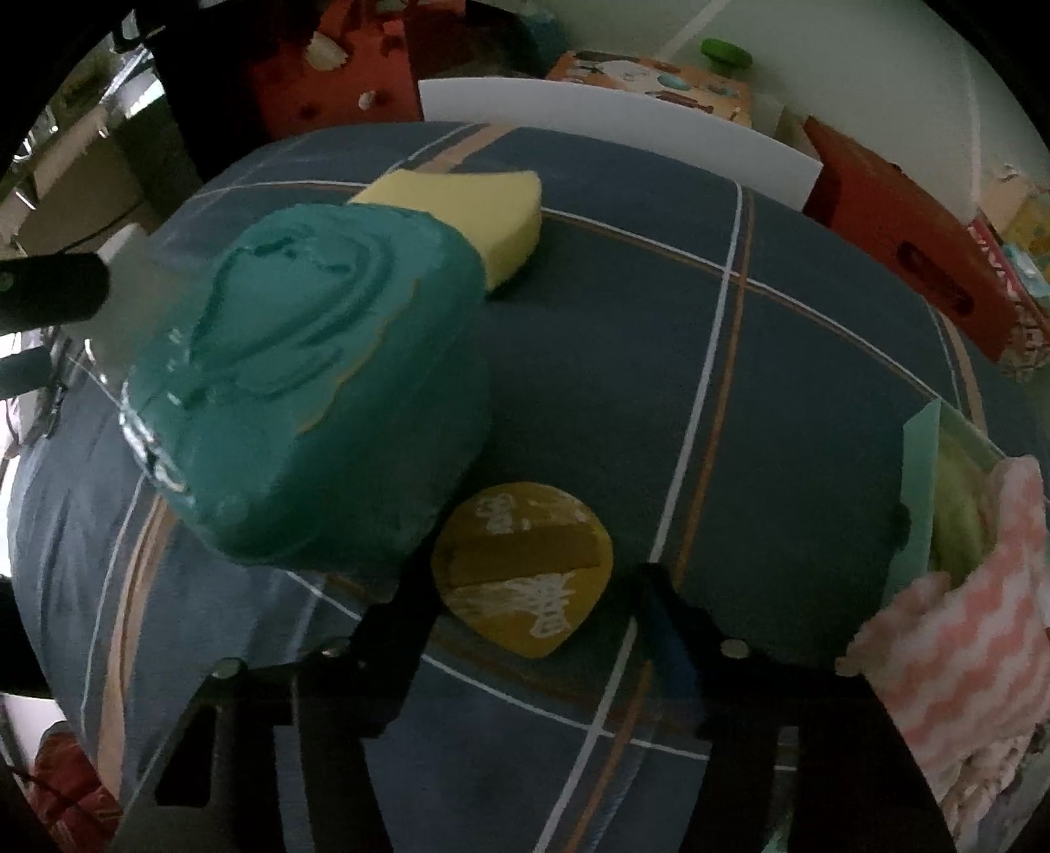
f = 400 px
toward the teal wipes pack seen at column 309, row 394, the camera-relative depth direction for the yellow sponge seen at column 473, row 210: closer
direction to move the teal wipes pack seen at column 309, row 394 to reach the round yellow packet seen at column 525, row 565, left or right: right
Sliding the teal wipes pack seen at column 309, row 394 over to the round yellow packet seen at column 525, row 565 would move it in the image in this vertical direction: down.
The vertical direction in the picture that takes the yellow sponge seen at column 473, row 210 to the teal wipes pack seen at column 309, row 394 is down.
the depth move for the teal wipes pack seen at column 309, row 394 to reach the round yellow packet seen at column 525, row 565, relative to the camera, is farther
